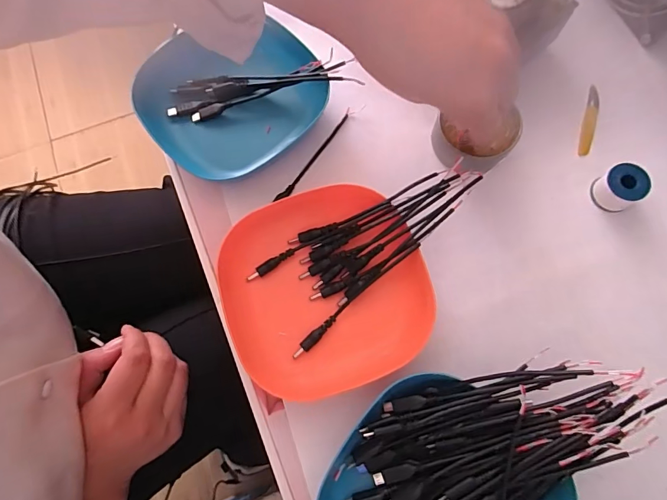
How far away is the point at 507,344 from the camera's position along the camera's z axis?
0.304 meters

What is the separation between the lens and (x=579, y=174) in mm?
342

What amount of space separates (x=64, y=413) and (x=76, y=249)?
6.22 inches

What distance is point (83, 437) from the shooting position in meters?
0.289

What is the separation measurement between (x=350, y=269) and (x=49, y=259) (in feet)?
0.891

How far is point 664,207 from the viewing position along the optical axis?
1.090 ft

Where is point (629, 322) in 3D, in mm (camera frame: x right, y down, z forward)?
(213, 52, 305)

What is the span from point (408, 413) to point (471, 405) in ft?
0.133

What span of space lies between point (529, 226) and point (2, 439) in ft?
1.193

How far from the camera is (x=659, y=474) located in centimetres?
29.0

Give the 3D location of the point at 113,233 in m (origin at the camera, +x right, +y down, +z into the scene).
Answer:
(-0.201, -0.015, 0.386)

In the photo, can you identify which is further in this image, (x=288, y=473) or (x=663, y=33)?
(x=663, y=33)

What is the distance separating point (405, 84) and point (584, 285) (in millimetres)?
202

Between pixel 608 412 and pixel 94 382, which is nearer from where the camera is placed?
pixel 608 412

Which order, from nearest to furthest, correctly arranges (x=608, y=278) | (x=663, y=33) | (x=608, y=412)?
(x=608, y=412)
(x=608, y=278)
(x=663, y=33)

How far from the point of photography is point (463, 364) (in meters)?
0.299

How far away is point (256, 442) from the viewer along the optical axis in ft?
2.247

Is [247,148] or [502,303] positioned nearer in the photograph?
[502,303]

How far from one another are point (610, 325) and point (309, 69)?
0.299 meters

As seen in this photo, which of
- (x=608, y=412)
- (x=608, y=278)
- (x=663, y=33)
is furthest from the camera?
(x=663, y=33)

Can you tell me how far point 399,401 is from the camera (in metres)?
0.282

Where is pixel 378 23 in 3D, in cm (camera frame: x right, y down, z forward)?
(2.4, -11.9, 22.2)

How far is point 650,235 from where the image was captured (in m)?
0.323
